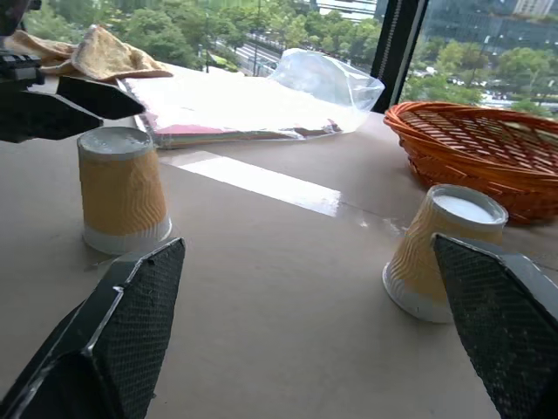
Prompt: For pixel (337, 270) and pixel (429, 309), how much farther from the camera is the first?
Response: The gap is 3.9 centimeters.

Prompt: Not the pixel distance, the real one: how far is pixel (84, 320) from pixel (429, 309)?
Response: The distance is about 22.6 centimeters.

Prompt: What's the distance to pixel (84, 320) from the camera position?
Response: The depth is 6.1 centimeters.

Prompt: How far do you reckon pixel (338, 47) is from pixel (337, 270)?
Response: Just about 88.4 centimeters.

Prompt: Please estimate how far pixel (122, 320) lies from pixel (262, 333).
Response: It comes to 16.1 centimeters.

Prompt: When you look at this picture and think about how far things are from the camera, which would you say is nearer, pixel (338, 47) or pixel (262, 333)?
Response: Pixel (262, 333) is nearer the lens.

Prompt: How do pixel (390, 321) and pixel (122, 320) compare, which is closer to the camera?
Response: Pixel (122, 320) is closest.

